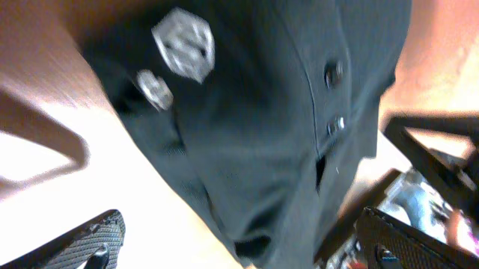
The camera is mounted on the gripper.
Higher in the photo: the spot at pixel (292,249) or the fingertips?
the fingertips
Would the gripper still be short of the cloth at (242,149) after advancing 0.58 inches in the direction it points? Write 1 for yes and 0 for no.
1
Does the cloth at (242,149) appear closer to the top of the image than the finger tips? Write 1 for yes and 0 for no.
1
